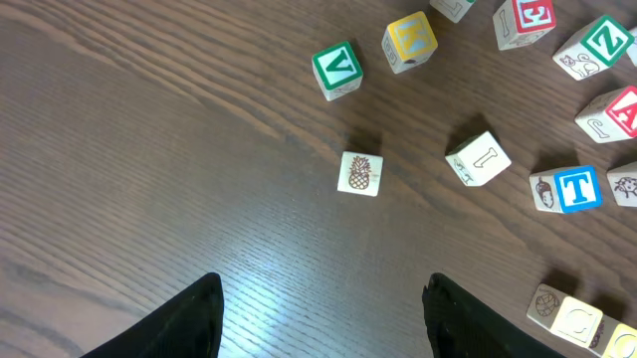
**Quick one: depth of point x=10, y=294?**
27.7 cm

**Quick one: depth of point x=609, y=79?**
26.5 cm

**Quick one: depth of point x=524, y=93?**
26.7 cm

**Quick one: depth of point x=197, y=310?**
7.7 cm

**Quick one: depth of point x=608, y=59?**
23.6 cm

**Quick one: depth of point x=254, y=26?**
27.6 cm

